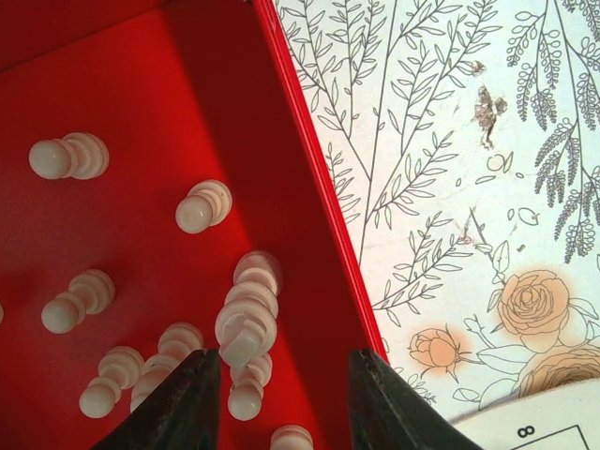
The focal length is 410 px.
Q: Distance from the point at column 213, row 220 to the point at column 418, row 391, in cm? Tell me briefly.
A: Around 10.8 cm.
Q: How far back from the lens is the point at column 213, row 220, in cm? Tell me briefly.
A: 12.5 cm.
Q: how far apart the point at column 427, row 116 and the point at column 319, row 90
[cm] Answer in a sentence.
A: The distance is about 3.8 cm.
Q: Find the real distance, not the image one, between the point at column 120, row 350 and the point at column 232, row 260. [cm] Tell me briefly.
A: Approximately 5.8 cm.
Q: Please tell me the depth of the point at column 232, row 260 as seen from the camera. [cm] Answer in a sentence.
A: The point at column 232, row 260 sits about 14.8 cm away.
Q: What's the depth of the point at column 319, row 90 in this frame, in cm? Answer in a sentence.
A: That's 13.9 cm.
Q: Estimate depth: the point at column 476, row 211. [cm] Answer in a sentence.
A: The point at column 476, row 211 sits about 14.9 cm away.
